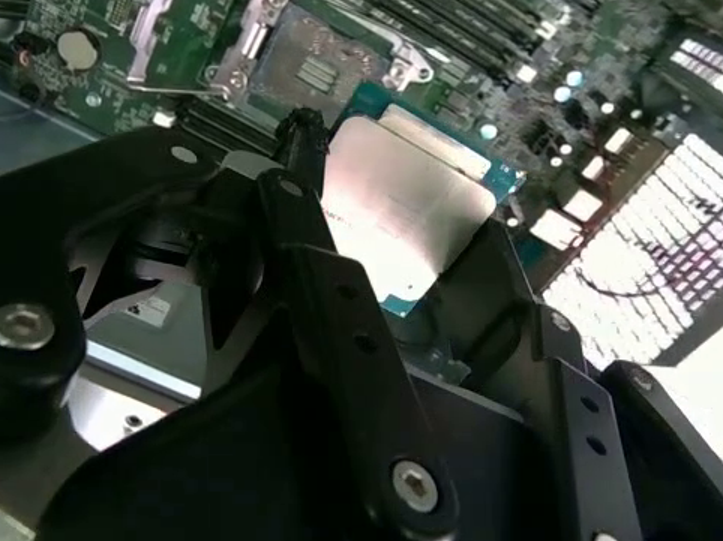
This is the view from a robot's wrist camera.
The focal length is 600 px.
<question>depth check: the point at column 63, row 397 vs the point at column 612, row 459, which is farther</question>
<answer>point at column 612, row 459</answer>
<question>I'd like the distance from the camera to the point at column 69, row 441. (in cm) No need to be exact. Number only.</question>
<answer>7</answer>
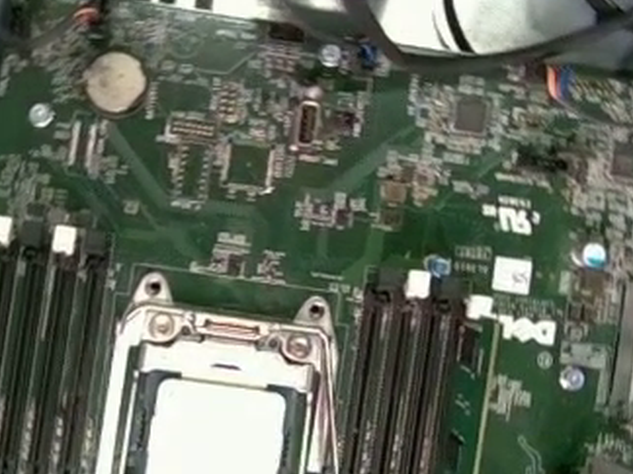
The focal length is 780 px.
<question>I'd like the distance from the camera to the point at column 559, row 43. (in cm) No need to be exact. Number only.</question>
<answer>27</answer>
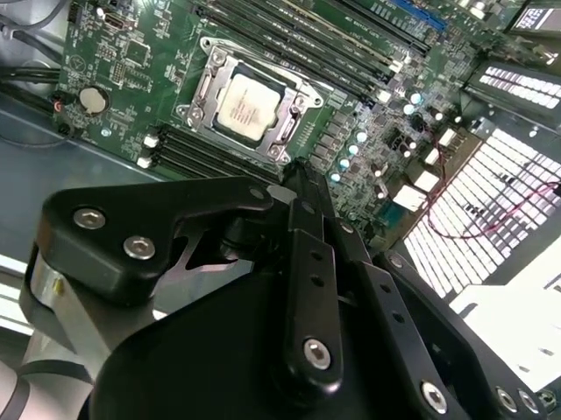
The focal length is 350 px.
<question>I'd like the distance from the camera to the point at column 240, row 123. (in cm) No need to be exact. Number only.</question>
<answer>28</answer>
